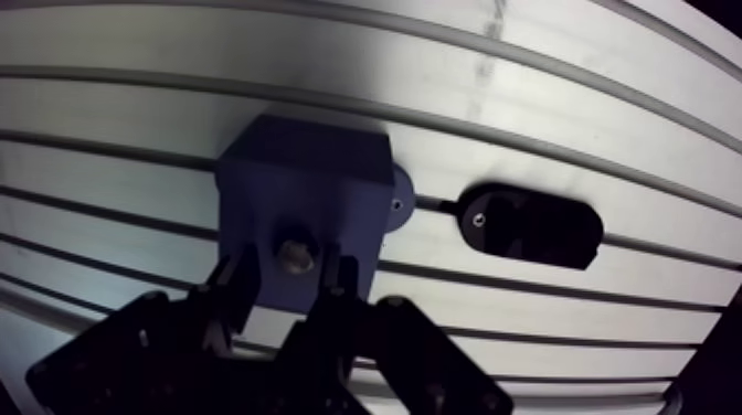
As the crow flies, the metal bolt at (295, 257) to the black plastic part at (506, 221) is 132 mm.
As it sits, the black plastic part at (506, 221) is 31 mm tall.
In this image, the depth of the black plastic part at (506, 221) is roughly 246 mm.
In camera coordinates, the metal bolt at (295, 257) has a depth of 183 mm.
